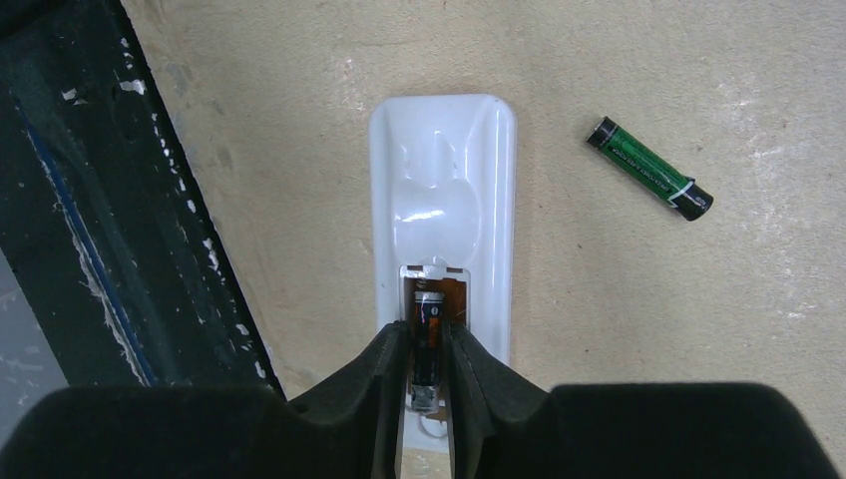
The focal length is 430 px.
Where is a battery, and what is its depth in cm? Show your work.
Pixel: (673, 187)
Edges: (596, 126), (706, 211)
Span in the image = √((706 − 596)² + (211 − 126)²) = 139 px
Actual span ≈ 4.3 cm
Depth = focal length × actual span ÷ span in the image = 430 × 4.3 ÷ 139 = 13.3 cm
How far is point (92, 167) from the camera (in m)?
0.19
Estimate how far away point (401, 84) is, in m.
0.15
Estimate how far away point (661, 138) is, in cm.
13.9
